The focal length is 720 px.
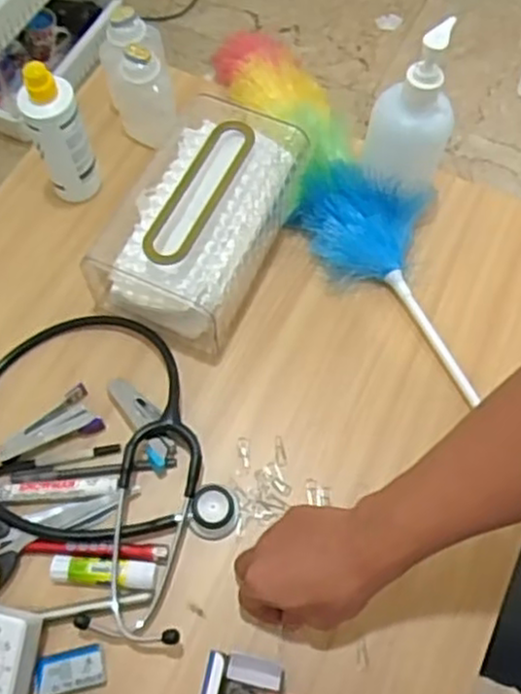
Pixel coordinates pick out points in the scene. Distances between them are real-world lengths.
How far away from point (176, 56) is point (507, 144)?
0.83 meters

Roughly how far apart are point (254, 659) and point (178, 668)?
0.06 meters

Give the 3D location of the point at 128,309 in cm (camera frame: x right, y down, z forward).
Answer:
(-12.6, -3.6, 68.8)

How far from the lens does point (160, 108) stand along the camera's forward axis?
746mm

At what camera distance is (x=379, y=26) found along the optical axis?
1.79 meters

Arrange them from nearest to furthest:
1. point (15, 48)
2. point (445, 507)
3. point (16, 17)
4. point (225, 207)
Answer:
point (445, 507)
point (225, 207)
point (16, 17)
point (15, 48)

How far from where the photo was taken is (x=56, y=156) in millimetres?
672

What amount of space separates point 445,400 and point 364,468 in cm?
9.6

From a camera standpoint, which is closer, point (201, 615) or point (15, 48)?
point (201, 615)

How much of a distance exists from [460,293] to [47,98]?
0.42 meters

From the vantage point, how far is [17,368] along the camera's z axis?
25.88 inches

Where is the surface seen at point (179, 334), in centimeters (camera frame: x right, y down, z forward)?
(-7.6, -1.2, 67.5)

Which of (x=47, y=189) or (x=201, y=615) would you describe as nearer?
(x=201, y=615)

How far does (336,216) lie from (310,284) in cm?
7.1

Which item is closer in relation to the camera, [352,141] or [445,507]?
[445,507]

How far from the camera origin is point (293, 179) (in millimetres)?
668

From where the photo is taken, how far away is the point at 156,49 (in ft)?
2.35

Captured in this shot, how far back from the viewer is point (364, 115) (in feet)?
5.64

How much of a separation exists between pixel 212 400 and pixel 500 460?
0.992ft

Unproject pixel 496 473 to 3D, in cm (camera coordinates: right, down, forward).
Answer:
(13.3, 7.1, 41.8)

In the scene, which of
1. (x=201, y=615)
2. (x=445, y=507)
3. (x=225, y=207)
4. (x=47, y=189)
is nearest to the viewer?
(x=445, y=507)

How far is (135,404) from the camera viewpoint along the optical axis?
641 millimetres

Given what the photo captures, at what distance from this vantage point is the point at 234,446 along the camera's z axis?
0.64m
